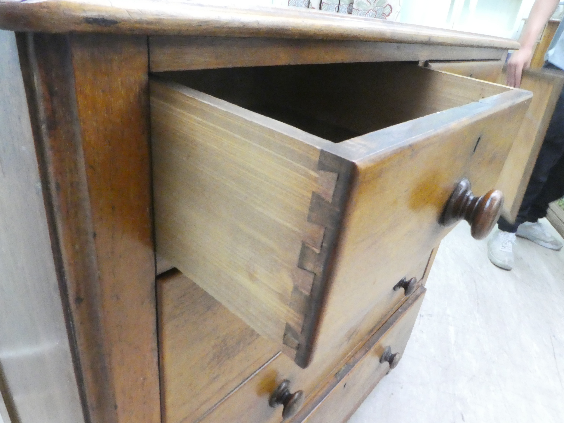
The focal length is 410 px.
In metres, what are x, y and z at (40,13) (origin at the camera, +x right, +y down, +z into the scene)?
(-0.12, -0.10, 0.20)

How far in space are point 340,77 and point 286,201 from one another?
17.0 inches

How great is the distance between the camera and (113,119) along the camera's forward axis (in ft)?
0.88

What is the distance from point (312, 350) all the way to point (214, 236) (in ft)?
0.34

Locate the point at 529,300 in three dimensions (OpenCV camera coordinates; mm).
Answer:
(811, 292, 1342)

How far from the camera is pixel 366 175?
0.67 feet

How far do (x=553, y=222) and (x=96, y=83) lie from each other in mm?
2109

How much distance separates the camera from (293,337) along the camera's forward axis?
0.86ft

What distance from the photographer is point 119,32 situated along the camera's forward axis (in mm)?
229

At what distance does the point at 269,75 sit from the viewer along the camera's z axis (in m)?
0.68

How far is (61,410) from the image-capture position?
17.1 inches

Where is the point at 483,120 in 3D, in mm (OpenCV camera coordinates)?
(159, -72, 323)

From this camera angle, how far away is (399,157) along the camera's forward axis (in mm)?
232

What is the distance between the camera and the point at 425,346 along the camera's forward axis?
3.69ft

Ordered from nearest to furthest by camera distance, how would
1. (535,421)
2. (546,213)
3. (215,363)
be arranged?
(215,363) → (535,421) → (546,213)

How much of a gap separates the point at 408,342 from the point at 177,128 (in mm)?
1039

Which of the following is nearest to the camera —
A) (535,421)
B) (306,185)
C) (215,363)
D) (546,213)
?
(306,185)

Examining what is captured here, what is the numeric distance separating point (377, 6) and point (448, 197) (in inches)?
53.6

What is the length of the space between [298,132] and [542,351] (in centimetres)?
125

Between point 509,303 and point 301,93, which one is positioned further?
point 509,303

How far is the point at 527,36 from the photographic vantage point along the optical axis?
94 cm

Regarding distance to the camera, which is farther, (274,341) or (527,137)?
(527,137)

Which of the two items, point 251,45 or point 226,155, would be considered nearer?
point 226,155
